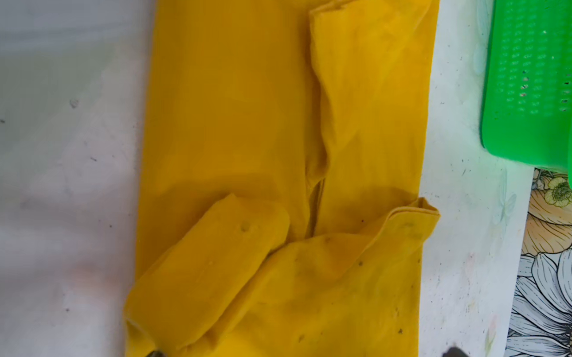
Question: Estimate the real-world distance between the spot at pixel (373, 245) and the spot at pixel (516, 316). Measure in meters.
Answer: 0.663 metres.

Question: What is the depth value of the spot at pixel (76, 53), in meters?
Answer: 0.110 metres.

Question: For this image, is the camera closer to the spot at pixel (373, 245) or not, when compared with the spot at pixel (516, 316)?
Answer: Yes.

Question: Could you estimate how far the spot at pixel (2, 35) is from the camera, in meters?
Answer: 0.099 metres.

